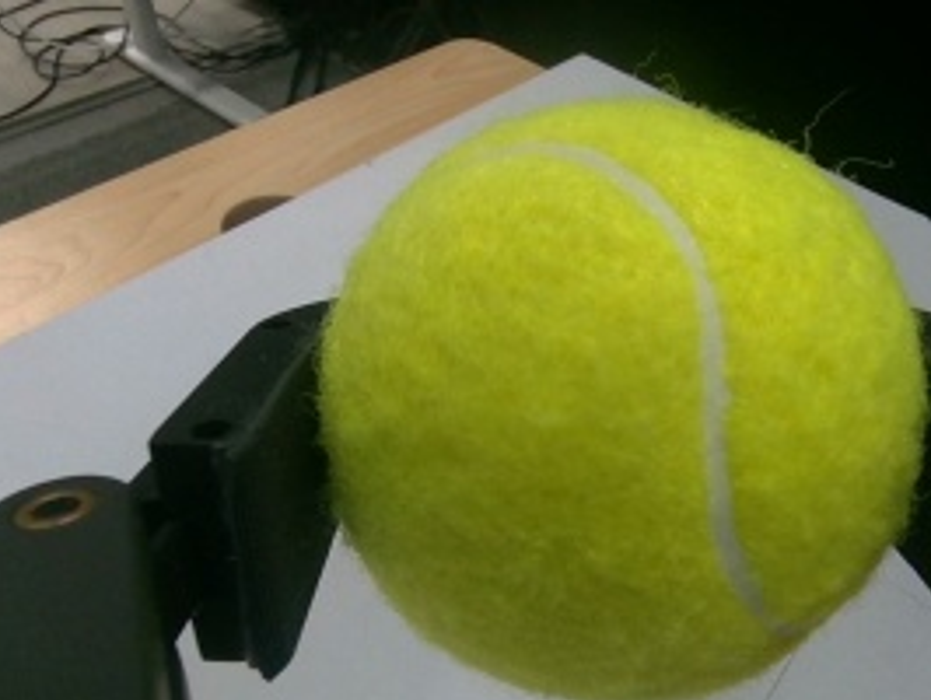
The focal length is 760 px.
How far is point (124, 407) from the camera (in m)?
0.277
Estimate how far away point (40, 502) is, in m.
0.074
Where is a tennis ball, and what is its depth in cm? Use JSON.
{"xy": [621, 369], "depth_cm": 7.1}
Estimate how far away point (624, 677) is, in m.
0.083
